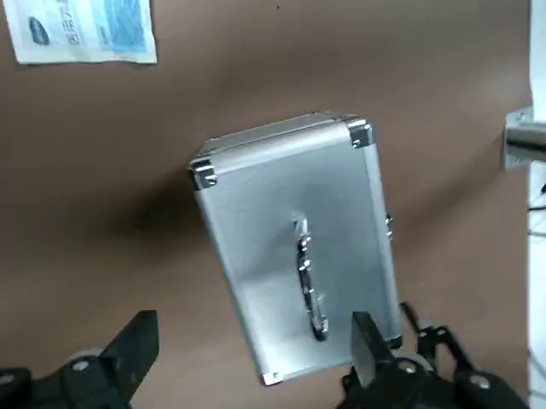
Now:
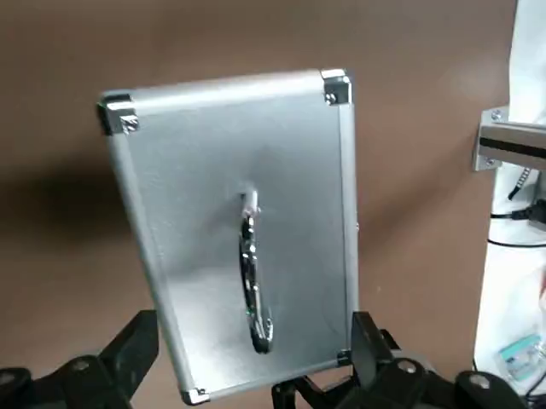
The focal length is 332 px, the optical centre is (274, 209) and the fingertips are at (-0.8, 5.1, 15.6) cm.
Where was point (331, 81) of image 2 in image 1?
[355, 129]
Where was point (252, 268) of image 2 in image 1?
[308, 278]
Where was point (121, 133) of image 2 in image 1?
[205, 188]
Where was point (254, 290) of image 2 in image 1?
[310, 294]
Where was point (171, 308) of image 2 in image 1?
[247, 310]
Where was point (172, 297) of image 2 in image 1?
[248, 302]
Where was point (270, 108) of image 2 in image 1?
[311, 156]
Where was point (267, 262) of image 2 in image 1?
[319, 267]
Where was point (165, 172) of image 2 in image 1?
[238, 210]
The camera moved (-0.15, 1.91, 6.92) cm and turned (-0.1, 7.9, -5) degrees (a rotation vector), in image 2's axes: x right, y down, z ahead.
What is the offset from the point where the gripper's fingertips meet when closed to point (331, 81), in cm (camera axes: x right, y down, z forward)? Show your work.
In image 1: (355, 129)
Lens distortion: small
Without the rotation = (355, 129) rotated by (0.1, -7.9, 5) degrees = (314, 136)
Disparity in y = 136 - 81 = 55 px
Pixels from centre = 136 - 209 = -73 px
Depth = (focal length * move down - pixels from centre * move ahead) / disparity = (332 * 1.91 - (-73) * 6.92) / 55 = (634.12 - (-505.16)) / 55 = 1139.28 / 55 = 20.7 cm
Right of the camera = (x - centre x) * depth / focal length = (331 - 274) * 20.7 / 332 = 3.6 cm
Down from the camera = (y - centre y) * depth / focal length = (81 - 209) * 20.7 / 332 = -8.0 cm
Offset = (right, down, depth) - fingertips = (3.6, -8.0, 20.7) - (-0.8, 5.1, 15.6) = (4.4, -13.1, 5.1) cm
Between the fingers? no
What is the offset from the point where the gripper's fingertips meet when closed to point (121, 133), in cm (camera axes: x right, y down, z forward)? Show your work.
In image 1: (205, 188)
Lens distortion: small
Without the rotation = (205, 188) rotated by (0.1, -7.9, 5) degrees = (158, 178)
Disparity in y = 178 - 133 = 45 px
Pixels from centre = 178 - 209 = -31 px
Depth = (focal length * move down - pixels from centre * move ahead) / disparity = (332 * 1.91 - (-31) * 6.92) / 45 = (634.12 - (-214.52)) / 45 = 848.64 / 45 = 18.9 cm
Right of the camera = (x - centre x) * depth / focal length = (121 - 274) * 18.9 / 332 = -8.7 cm
Down from the camera = (y - centre y) * depth / focal length = (133 - 209) * 18.9 / 332 = -4.3 cm
Offset = (right, down, depth) - fingertips = (-8.7, -4.3, 18.9) - (-0.8, 5.1, 15.6) = (-7.9, -9.4, 3.3) cm
Between the fingers? no
